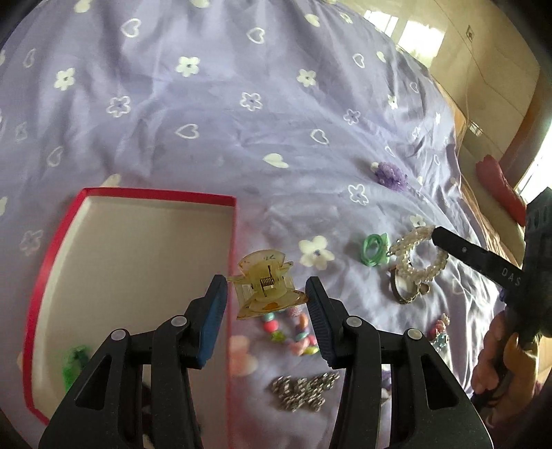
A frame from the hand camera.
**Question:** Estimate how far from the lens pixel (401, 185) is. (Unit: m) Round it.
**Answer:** 0.36 m.

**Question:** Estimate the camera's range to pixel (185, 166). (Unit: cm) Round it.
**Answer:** 26 cm.

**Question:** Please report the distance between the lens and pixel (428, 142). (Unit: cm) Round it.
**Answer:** 50 cm.

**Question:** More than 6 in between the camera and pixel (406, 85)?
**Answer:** Yes.

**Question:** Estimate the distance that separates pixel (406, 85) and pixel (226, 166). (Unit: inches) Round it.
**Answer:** 23 in.

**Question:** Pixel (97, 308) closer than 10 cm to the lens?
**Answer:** No.

